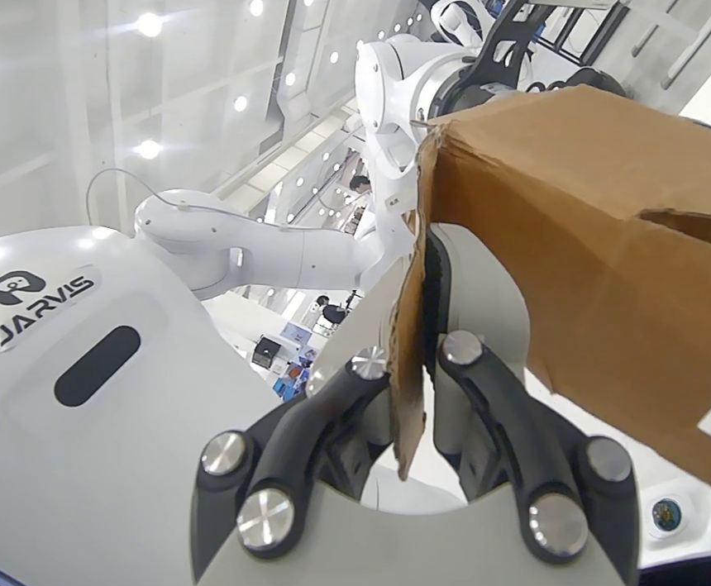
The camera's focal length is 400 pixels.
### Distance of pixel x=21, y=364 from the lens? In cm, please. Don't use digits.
twenty-seven centimetres

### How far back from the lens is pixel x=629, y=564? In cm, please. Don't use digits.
six centimetres

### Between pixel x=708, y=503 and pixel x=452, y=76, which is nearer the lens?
pixel x=452, y=76

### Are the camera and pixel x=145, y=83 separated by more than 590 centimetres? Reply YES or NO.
NO

